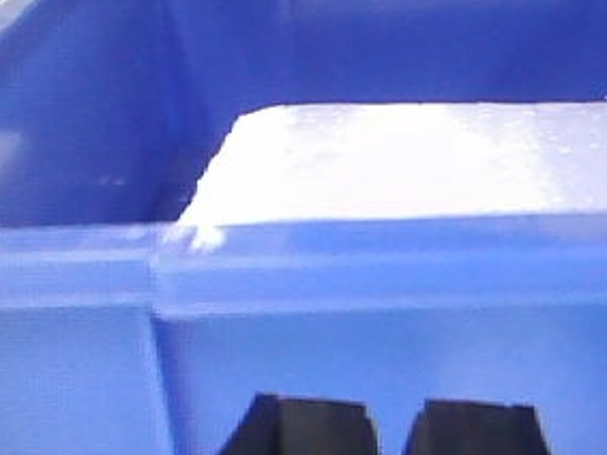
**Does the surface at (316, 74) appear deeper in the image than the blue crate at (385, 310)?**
yes

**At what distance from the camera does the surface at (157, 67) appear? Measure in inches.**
27.0

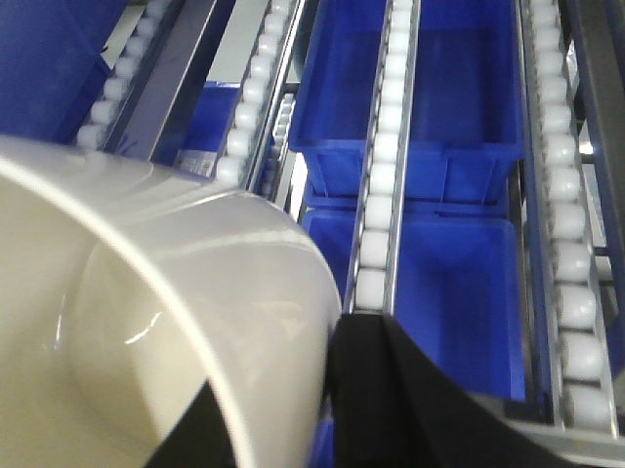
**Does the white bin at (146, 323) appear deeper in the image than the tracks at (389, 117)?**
no

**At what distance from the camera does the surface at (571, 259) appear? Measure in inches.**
14.8

